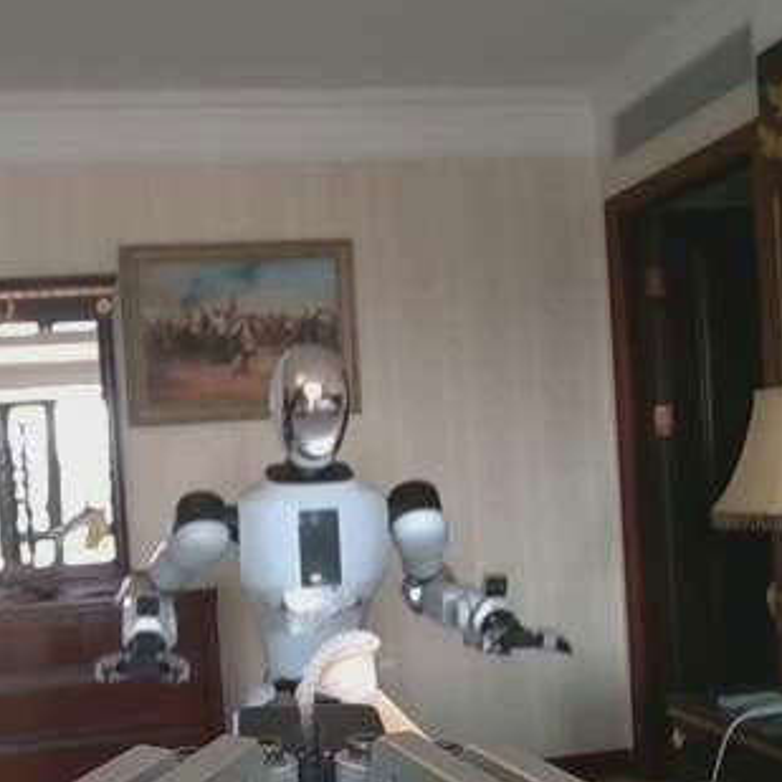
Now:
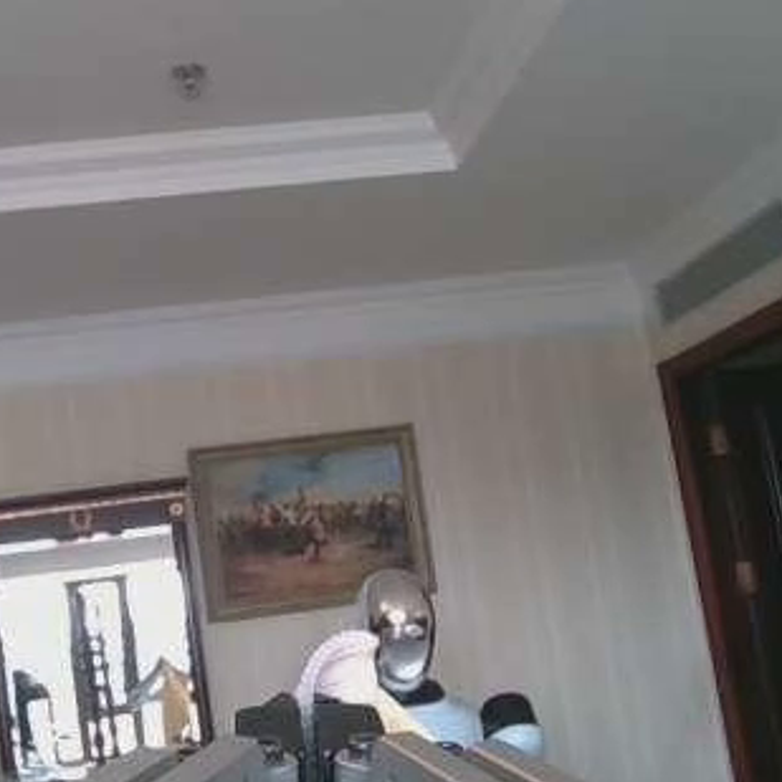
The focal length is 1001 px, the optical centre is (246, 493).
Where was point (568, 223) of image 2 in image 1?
[531, 34]
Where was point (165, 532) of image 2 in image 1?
[91, 333]
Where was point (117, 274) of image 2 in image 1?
[53, 43]
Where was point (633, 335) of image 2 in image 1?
[585, 167]
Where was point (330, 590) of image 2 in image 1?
[254, 402]
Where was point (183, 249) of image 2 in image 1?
[124, 18]
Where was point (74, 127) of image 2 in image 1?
out of view
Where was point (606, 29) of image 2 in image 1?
out of view
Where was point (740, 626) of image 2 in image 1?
[651, 467]
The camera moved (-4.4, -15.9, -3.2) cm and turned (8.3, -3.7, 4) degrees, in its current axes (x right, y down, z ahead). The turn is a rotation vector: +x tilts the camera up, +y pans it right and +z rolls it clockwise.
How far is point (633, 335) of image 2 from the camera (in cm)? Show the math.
In image 1: (585, 167)
Lens distortion: small
Corrected for the turn = (585, 167) rotated by (-8.3, 3.7, -4) degrees = (626, 291)
Shift in y = 291 - 335 = -44 px
Pixels from centre = 291 - 493 = -202 px
Depth = (focal length × move down - pixels from centre × move ahead) / shift = (1001 × (-15.9) - (-202) × (-3.2)) / (-44) = (-15915.9 - 646.4) / (-44) = -16562.3 / (-44) = 376.4 cm
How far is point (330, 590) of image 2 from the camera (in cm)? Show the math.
In image 1: (254, 402)
Lens distortion: small
Corrected for the turn = (254, 402) rotated by (-8.3, 3.7, -4) degrees = (317, 545)
Shift in y = 545 - 590 = -45 px
Pixels from centre = 545 - 493 = 52 px
Depth = (focal length × move down - pixels from centre × move ahead) / shift = (1001 × (-15.9) - 52 × (-3.2)) / (-45) = (-15915.9 - (-166.4)) / (-45) = -15749.5 / (-45) = 350.0 cm
